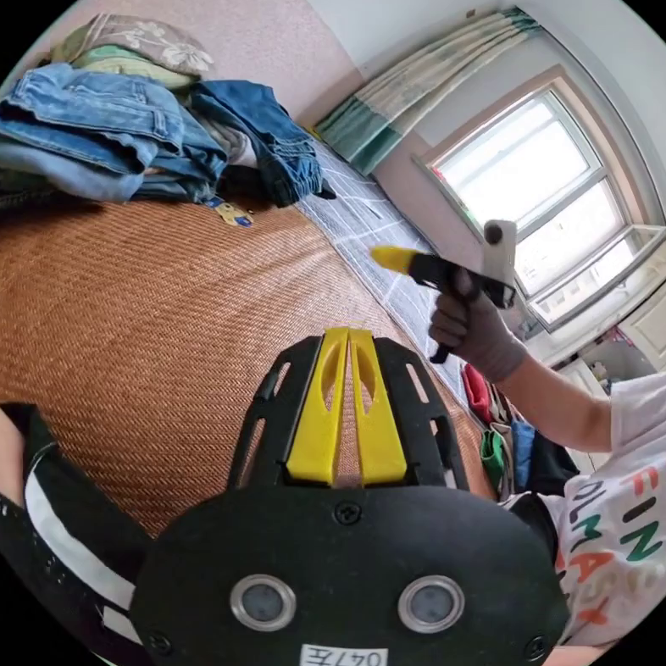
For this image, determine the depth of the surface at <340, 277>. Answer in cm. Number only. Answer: 105.7
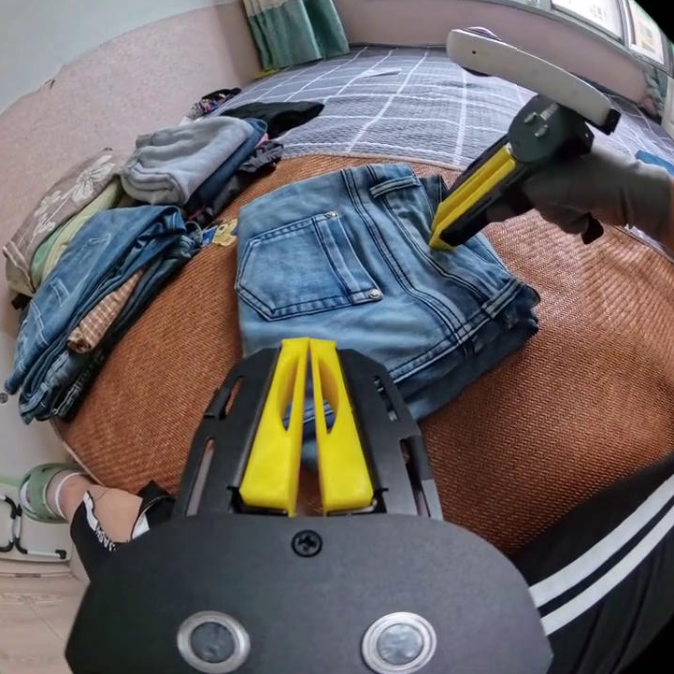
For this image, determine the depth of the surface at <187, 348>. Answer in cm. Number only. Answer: 61.2
